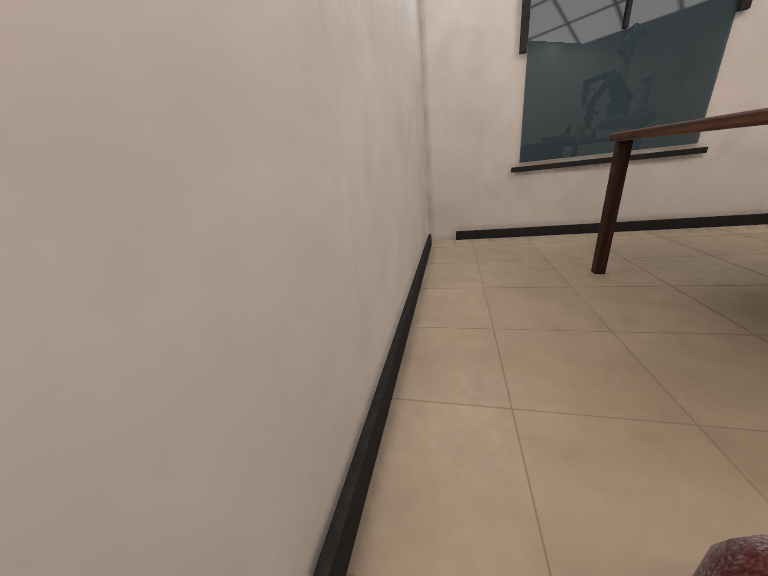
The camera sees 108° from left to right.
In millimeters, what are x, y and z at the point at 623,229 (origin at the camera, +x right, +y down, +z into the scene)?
(1989, -486, 2340)

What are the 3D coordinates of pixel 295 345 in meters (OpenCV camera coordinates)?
(-0.136, 0.088, 0.432)

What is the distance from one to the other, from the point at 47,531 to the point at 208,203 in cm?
25.8

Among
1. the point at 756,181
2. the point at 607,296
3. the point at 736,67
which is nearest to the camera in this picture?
the point at 607,296

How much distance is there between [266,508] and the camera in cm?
36.3

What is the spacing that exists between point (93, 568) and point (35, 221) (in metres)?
0.23

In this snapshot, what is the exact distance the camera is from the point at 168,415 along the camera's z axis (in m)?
0.24

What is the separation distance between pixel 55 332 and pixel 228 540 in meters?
0.28

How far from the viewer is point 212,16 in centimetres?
28.9

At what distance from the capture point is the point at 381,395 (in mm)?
821

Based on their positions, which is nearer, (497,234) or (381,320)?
(381,320)

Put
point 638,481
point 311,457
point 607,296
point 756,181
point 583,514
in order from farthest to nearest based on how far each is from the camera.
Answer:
1. point 756,181
2. point 607,296
3. point 638,481
4. point 583,514
5. point 311,457

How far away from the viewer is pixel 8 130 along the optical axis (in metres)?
0.16

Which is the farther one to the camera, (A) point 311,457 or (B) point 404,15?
(B) point 404,15

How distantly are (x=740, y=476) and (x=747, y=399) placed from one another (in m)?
0.31

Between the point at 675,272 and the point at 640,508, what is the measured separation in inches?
61.07

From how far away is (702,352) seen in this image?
97.7 centimetres

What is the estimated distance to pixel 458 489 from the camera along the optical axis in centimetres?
65.8

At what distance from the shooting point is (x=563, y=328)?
1.19m

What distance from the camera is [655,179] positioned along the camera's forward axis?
2.18 meters

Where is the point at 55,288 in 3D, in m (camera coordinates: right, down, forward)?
(-0.202, 0.000, 0.173)

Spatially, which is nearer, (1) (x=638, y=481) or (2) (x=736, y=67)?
(1) (x=638, y=481)

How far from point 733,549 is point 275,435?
577 mm
